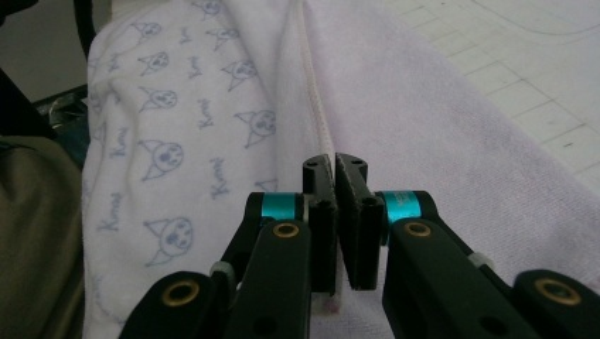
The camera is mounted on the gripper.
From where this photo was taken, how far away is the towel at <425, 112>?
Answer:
approximately 6.6 inches
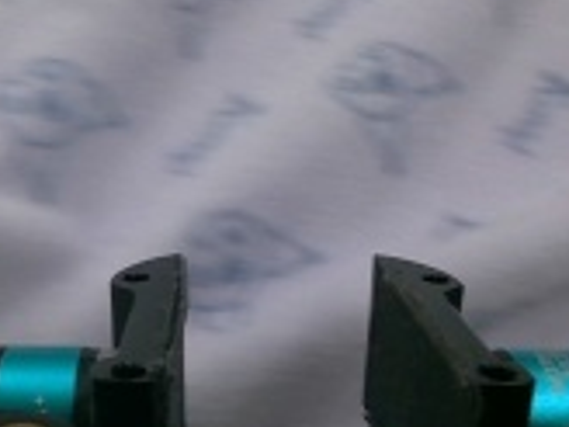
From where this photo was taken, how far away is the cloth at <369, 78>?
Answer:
approximately 7.3 inches
